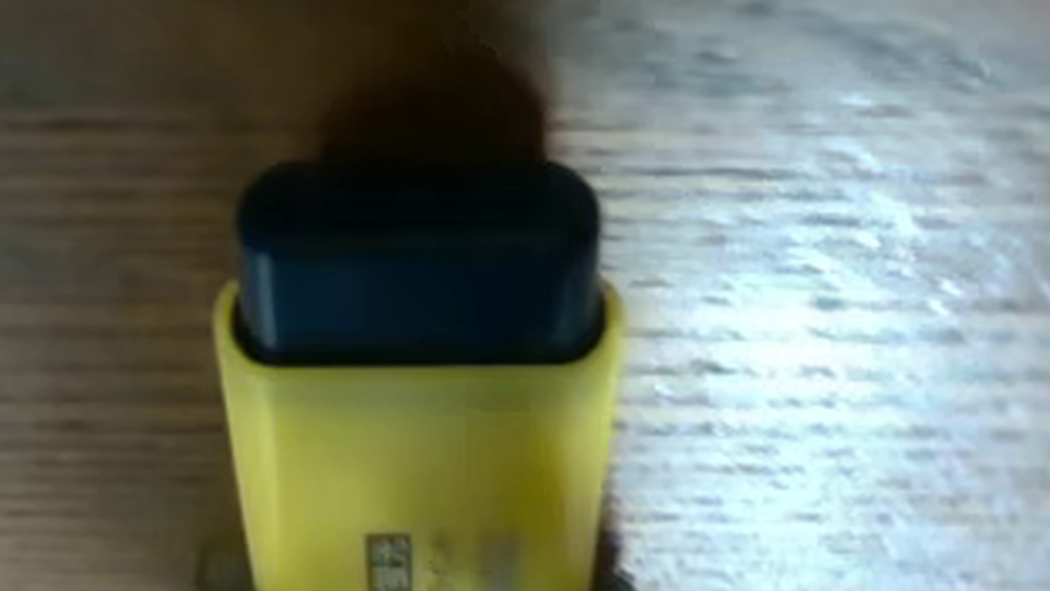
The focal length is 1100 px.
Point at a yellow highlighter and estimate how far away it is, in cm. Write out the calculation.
Position in the image: (423, 538)
Endpoints: (238, 493), (602, 493)
Size in pixels = 602 − 238 = 364 px
Real size ≈ 2.3 cm
Distance from the camera = focal length × real size ÷ size in pixels = 1100 × 2.3 ÷ 364 = 7.0 cm
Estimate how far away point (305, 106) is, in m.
0.07
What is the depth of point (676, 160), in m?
0.07
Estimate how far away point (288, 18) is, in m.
0.07
